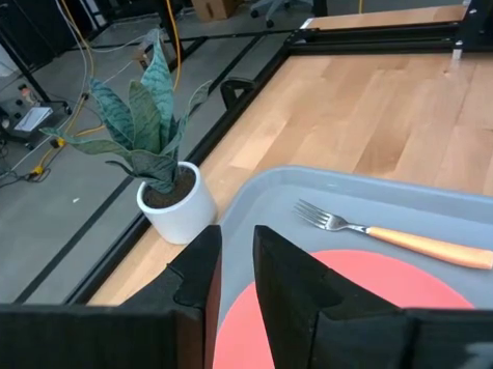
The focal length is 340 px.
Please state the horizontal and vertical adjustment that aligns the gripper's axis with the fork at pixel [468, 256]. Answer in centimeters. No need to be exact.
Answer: 25 cm right and 12 cm down
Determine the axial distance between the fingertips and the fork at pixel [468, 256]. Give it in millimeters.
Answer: roughly 188 mm
